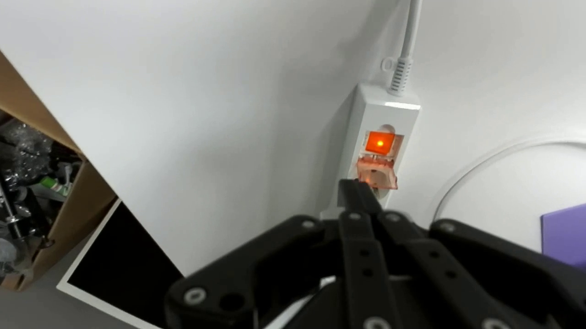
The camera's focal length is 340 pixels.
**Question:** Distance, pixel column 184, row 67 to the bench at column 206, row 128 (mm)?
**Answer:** Approximately 60 millimetres

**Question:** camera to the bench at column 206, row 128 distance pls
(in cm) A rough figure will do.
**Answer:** Approximately 33 centimetres

